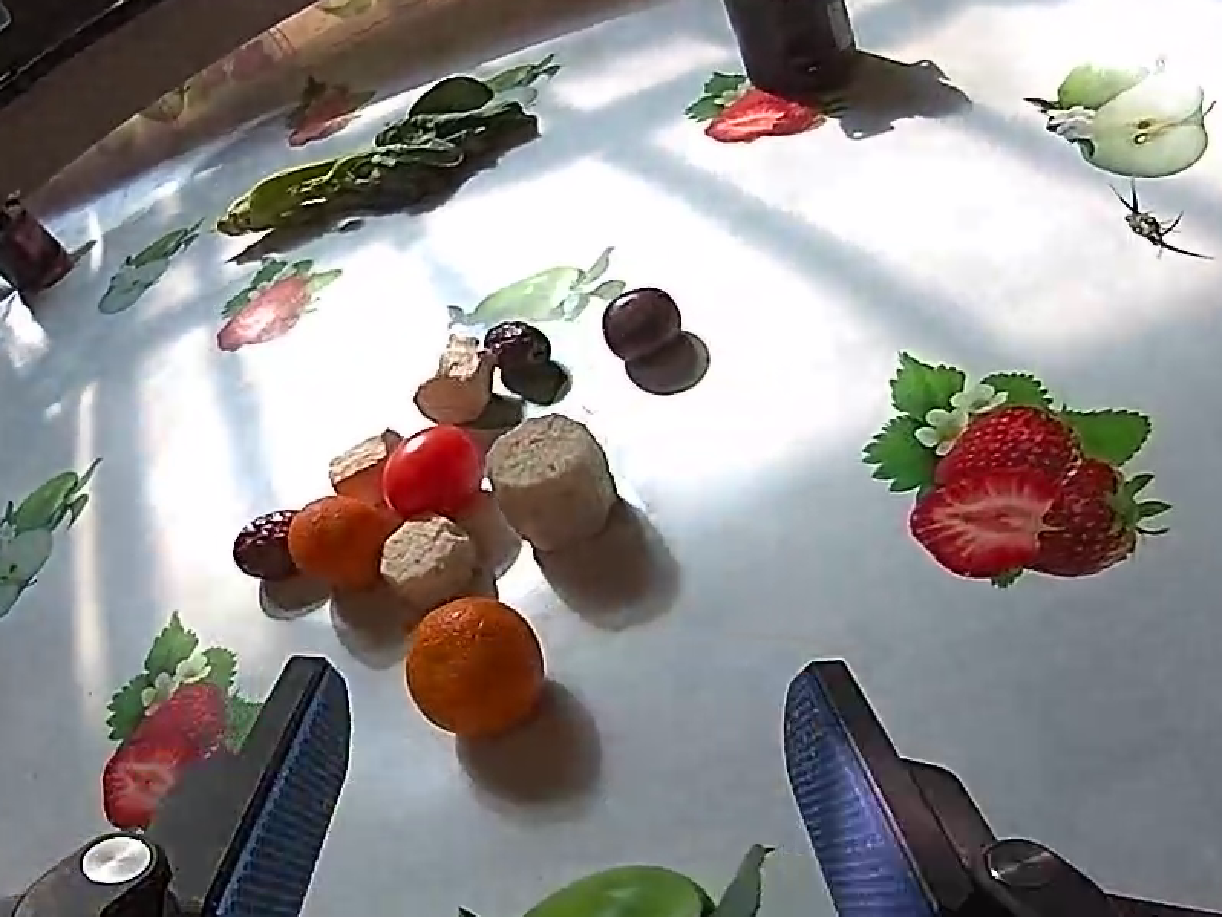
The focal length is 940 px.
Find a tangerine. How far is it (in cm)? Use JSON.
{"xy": [469, 655], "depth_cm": 22.3}
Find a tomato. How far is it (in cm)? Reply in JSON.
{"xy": [435, 475], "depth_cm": 28.5}
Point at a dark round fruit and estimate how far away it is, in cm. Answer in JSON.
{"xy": [639, 323], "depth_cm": 30.9}
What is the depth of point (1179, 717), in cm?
16.5
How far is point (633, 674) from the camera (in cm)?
23.3
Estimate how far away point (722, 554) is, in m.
0.249
